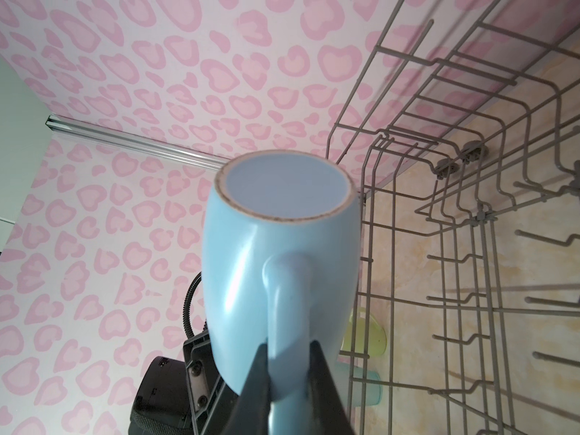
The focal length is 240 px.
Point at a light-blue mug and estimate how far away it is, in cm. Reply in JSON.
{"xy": [282, 225], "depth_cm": 7.9}
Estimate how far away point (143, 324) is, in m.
0.626
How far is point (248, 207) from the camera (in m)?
0.088
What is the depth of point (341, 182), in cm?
10.3
